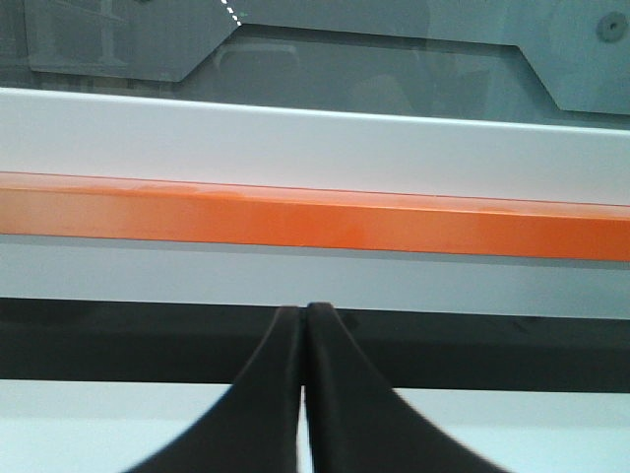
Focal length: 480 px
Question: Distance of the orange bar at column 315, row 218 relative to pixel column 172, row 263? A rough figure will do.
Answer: The estimated distance from the orange bar at column 315, row 218 to pixel column 172, row 263 is 73 millimeters.

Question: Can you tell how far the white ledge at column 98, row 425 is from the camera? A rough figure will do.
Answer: The white ledge at column 98, row 425 is at a depth of 230 millimeters.

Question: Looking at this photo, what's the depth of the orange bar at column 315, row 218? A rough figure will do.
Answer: The distance between the camera and the orange bar at column 315, row 218 comes out to 214 millimeters.

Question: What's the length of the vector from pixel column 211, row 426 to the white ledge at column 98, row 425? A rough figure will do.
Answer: The distance of pixel column 211, row 426 from the white ledge at column 98, row 425 is about 194 millimeters.

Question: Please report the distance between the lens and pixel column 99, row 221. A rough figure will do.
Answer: In camera coordinates, pixel column 99, row 221 has a depth of 205 millimeters.

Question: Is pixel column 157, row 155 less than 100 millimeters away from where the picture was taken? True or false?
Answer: false

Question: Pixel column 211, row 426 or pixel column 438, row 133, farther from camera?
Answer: Of the pair pixel column 211, row 426 and pixel column 438, row 133, the one farther out is pixel column 438, row 133.

